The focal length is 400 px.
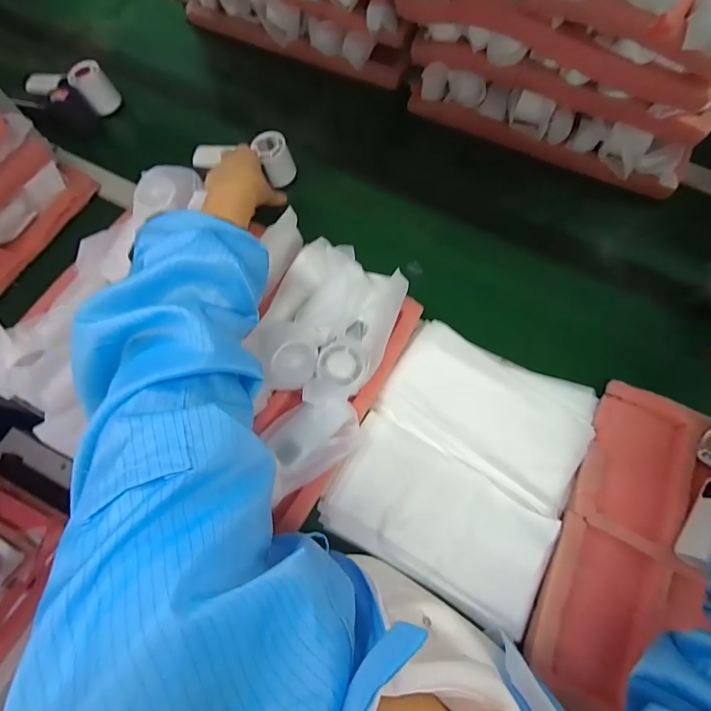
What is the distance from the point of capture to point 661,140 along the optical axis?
0.551m

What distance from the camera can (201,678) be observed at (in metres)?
0.151

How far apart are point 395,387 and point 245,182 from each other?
288mm

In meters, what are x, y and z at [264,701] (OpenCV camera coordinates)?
(-0.035, 0.134, 0.160)

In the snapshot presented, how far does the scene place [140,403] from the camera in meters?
0.241

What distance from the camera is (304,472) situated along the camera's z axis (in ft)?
1.415

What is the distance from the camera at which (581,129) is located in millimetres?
581

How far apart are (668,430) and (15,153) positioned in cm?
89.1

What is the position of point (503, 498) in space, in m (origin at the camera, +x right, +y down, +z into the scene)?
(0.164, 0.157, 0.446)

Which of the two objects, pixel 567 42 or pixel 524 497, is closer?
pixel 524 497

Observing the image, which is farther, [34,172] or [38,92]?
[38,92]

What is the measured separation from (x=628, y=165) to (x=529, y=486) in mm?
479

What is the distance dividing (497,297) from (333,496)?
76.5 cm

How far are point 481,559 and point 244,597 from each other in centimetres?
33.1

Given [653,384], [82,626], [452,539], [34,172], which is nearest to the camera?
[82,626]

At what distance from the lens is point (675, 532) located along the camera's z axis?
0.419 metres

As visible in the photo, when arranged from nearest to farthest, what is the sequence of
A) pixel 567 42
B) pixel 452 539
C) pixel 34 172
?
pixel 452 539 < pixel 567 42 < pixel 34 172

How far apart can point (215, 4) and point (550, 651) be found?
1079mm

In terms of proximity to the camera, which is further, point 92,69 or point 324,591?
point 92,69

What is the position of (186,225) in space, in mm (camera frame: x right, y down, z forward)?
(-136, -105, 320)

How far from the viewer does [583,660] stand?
0.398 m

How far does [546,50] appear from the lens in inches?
20.77

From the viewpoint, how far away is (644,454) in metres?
0.459
